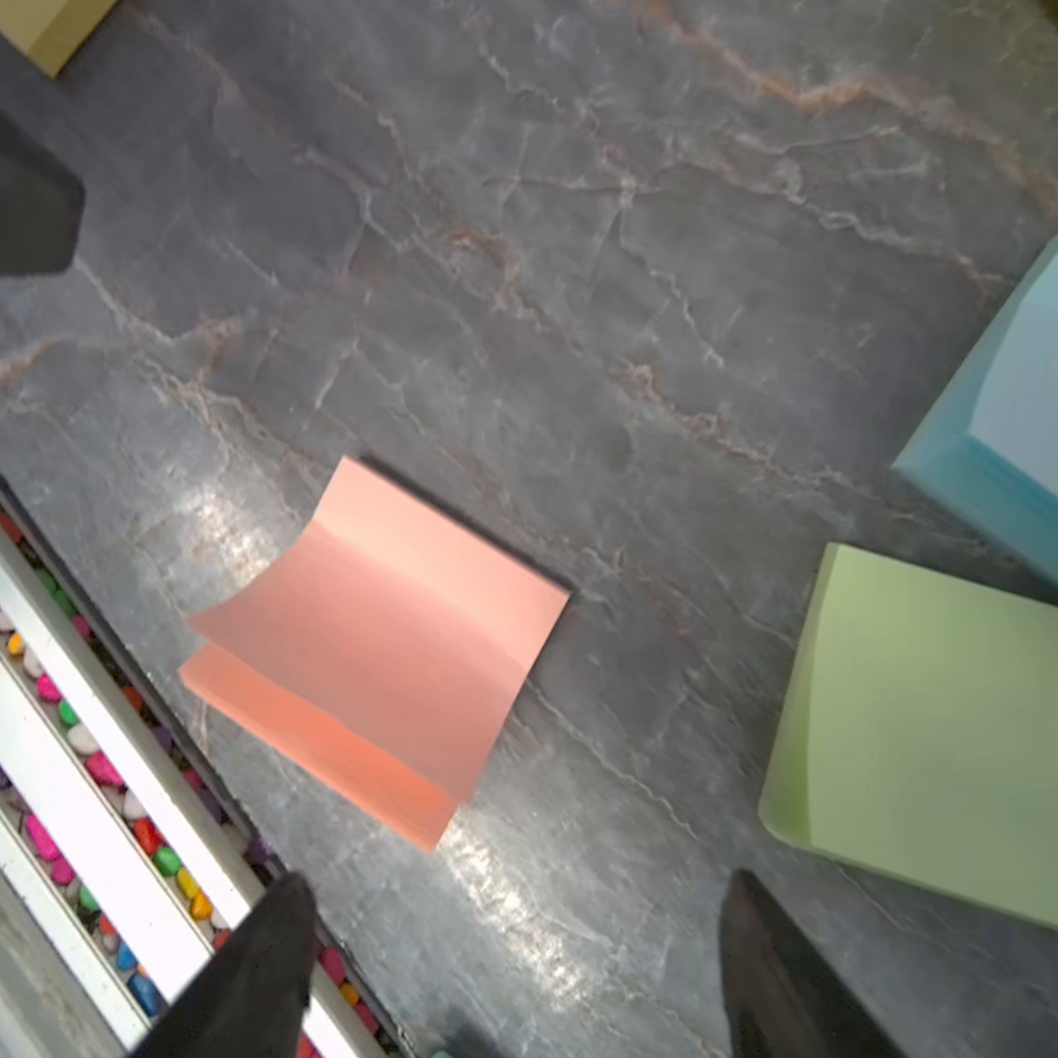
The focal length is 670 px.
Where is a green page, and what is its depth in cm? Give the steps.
Location: (935, 757)
Edges: (935, 889), (1019, 597)
Apparent span = sqrt((1019 - 935)^2 + (889 - 597)^2) = 304 px
Actual span: about 7.6 cm
Distance = focal length * actual span / apparent span = 670 * 7.6 / 304 = 16.8 cm
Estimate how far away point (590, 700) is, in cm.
20.1
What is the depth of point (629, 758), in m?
0.199
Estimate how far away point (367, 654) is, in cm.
18.7
